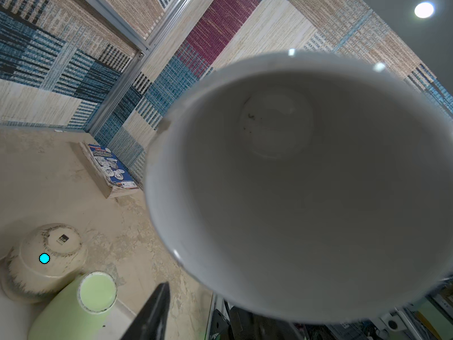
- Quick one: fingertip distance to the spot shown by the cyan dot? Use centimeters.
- 30.5 centimeters
